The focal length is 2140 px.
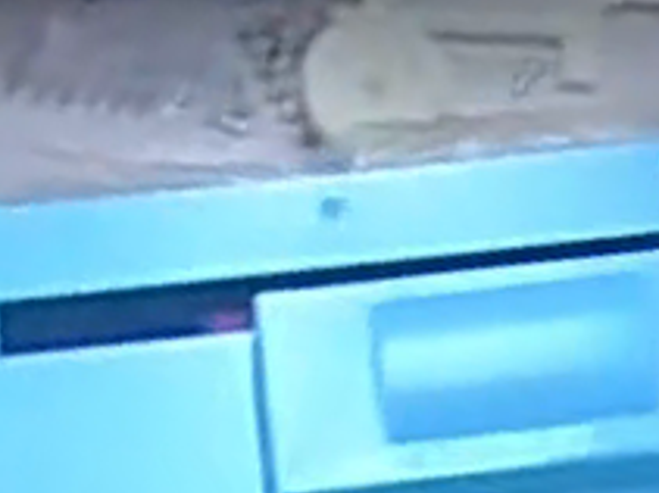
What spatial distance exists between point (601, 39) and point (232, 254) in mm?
90

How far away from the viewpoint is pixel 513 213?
26.5 cm

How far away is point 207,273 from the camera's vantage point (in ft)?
0.87

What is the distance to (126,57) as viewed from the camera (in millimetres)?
333

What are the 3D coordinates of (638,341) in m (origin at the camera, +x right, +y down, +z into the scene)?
(0.035, 0.011, 0.244)

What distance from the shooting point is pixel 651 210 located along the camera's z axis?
0.27m

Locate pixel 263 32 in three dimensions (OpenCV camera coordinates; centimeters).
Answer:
(-1.0, -3.3, 33.3)

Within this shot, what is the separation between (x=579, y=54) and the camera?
0.33 meters

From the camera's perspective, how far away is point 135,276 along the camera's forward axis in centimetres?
26.4

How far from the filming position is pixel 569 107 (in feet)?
1.07

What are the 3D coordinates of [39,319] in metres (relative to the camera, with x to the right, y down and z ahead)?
(-0.035, 0.009, 0.262)

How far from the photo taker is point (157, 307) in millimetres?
264

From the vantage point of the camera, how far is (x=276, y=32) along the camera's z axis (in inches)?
13.09
